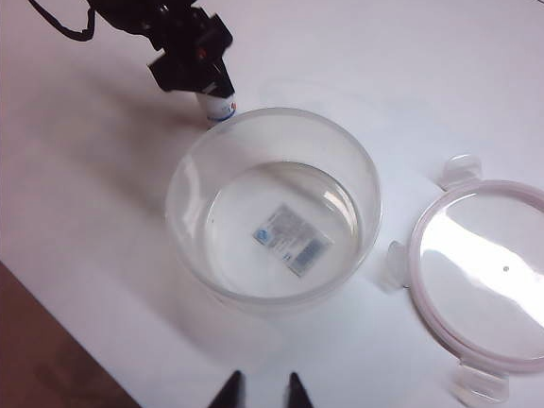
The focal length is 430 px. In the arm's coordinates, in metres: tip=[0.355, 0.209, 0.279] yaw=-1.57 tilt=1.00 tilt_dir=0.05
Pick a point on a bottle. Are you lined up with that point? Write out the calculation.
Bottle: pixel (220, 107)
Going straight down, the gripper lands at: (316, 401)
Offset right in the image: about -0.087 m
Offset up in the image: about 0.239 m
Image right, in the arm's axes = (cos(yaw), sin(yaw)) = (cos(-1.57), sin(-1.57)) = (0.001, -1.000)
Image up, in the arm's axes = (-sin(yaw), cos(yaw)) = (1.000, 0.001)
Move = offset right * image right + offset up * image up = -0.087 * (0.001, -1.000) + 0.239 * (1.000, 0.001) = (0.239, 0.087) m
Target = tip + move = (0.355, 0.209) + (0.239, 0.087) = (0.594, 0.296) m
Length of the move = sqrt(0.239^2 + 0.087^2) = 0.254 m
Lined up (within 0.02 m)? 0.254 >= 0.02, so no
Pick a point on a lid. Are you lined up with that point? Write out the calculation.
Lid: pixel (510, 275)
Going straight down, the gripper lands at: (316, 401)
Offset right in the image: about 0.154 m
Offset up in the image: about 0.095 m
Image right, in the arm's axes = (cos(yaw), sin(yaw)) = (cos(-1.57), sin(-1.57)) = (0.001, -1.000)
Image up, in the arm's axes = (-sin(yaw), cos(yaw)) = (1.000, 0.001)
Move = offset right * image right + offset up * image up = 0.154 * (0.001, -1.000) + 0.095 * (1.000, 0.001) = (0.095, -0.154) m
Target = tip + move = (0.355, 0.209) + (0.095, -0.154) = (0.450, 0.055) m
Length of the move = sqrt(0.095^2 + (-0.154)^2) = 0.181 m
Lined up (within 0.02 m)? 0.181 >= 0.02, so no
